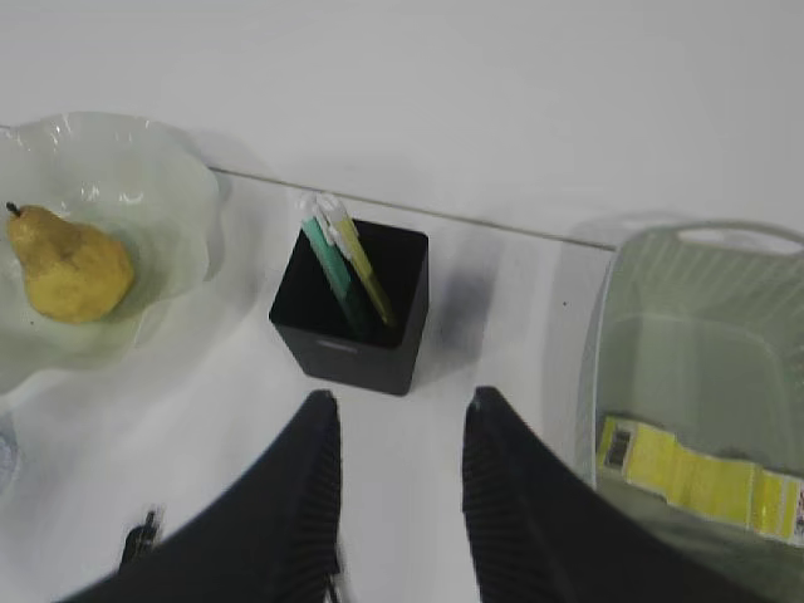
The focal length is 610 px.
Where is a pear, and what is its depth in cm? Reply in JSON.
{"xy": [79, 270], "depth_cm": 40.4}
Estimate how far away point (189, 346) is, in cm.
44.0
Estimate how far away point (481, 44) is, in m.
0.55
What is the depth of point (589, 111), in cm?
51.0
